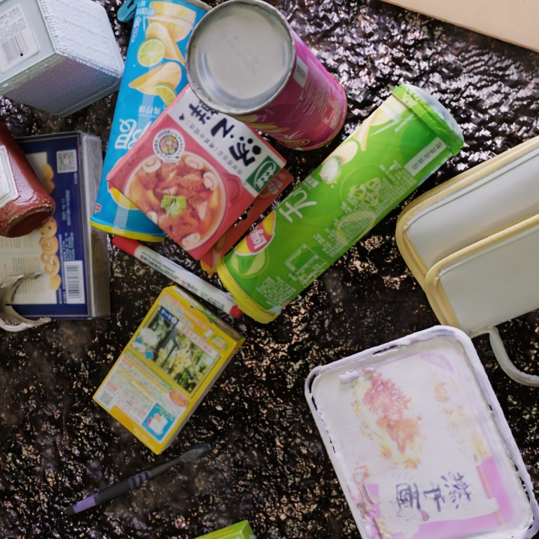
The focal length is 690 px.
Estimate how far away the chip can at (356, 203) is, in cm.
56.6
